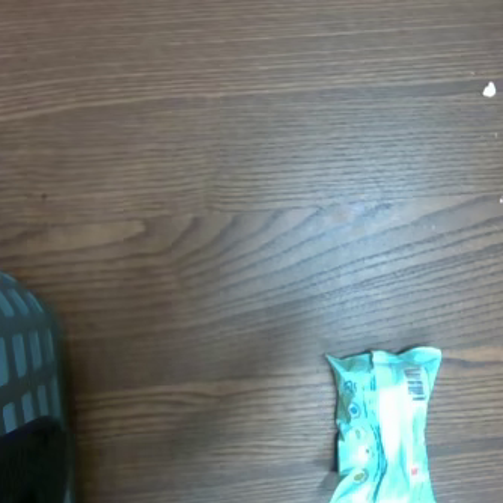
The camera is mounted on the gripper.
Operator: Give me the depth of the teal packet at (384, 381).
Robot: Roughly 0.353 m.
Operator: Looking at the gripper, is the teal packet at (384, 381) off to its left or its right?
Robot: Right.
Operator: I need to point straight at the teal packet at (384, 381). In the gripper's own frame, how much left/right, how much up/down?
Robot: Right: 0.048 m, down: 0.154 m.
